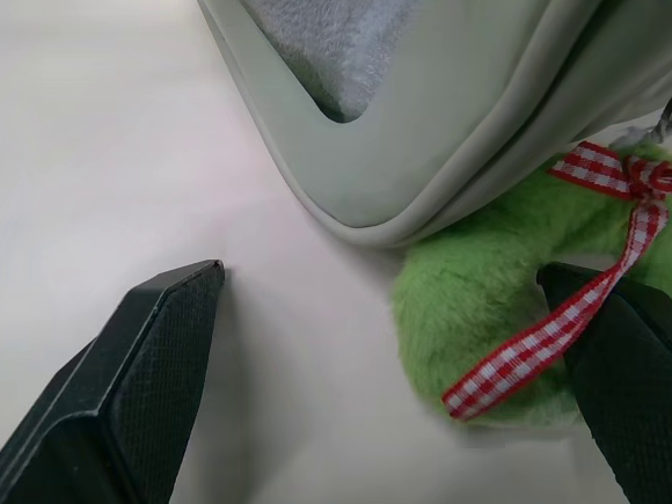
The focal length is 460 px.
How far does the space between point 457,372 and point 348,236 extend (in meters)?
0.04

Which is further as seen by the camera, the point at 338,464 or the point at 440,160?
the point at 338,464

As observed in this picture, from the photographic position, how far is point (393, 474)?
0.302 feet

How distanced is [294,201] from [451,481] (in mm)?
70

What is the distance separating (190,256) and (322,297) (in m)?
0.03

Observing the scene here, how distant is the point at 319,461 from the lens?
9.3cm

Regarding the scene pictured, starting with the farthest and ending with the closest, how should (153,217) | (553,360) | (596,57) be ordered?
(153,217) > (553,360) > (596,57)

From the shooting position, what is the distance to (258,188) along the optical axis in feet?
0.37

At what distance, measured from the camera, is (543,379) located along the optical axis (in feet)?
0.29

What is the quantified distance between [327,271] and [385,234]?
0.76 inches

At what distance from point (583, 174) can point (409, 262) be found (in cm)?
3.8

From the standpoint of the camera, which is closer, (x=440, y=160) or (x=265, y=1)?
(x=440, y=160)

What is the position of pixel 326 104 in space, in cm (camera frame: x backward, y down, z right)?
(-11.7, -3.8, -0.3)

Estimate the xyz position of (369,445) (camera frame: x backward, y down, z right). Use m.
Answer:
(-0.094, 0.039, 0.007)

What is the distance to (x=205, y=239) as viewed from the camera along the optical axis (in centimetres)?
10.7

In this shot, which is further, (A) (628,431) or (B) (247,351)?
(B) (247,351)

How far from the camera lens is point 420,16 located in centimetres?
6.7

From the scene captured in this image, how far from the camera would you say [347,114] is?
0.361 ft

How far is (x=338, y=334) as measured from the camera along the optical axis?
10.1 centimetres

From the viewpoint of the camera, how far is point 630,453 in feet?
0.23

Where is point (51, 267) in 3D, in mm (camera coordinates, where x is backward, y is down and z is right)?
(-98, 3, -62)

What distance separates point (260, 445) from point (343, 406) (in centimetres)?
1.9

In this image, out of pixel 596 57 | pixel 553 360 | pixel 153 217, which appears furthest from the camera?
pixel 153 217
